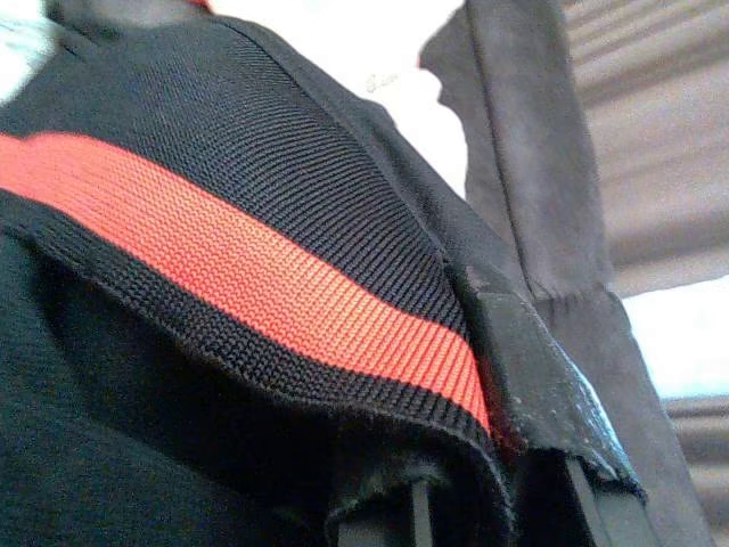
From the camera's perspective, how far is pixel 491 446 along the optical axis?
0.06 metres

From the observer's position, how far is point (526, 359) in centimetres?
6.4

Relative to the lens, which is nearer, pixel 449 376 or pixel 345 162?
pixel 449 376

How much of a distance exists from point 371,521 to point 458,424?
0.62 inches

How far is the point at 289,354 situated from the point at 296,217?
0.075 feet

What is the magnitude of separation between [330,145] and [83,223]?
1.81 inches

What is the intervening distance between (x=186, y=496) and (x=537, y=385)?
0.05 m

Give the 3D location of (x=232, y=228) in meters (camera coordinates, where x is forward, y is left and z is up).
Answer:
(0.066, 0.019, 0.006)

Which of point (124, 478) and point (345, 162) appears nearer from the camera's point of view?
point (124, 478)

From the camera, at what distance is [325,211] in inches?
2.93

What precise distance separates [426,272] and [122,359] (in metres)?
0.05

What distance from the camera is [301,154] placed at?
8.3cm

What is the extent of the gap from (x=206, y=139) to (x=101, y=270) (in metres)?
0.03

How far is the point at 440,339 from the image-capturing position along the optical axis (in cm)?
6.3

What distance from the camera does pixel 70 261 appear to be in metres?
0.06

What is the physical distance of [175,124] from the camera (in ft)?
0.25

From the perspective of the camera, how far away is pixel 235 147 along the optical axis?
7.5 centimetres

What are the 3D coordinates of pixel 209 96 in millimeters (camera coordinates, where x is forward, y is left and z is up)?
(82, 28, 31)

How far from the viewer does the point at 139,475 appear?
65mm

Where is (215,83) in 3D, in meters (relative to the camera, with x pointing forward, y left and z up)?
(0.086, 0.028, 0.035)

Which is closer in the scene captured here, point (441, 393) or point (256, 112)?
point (441, 393)
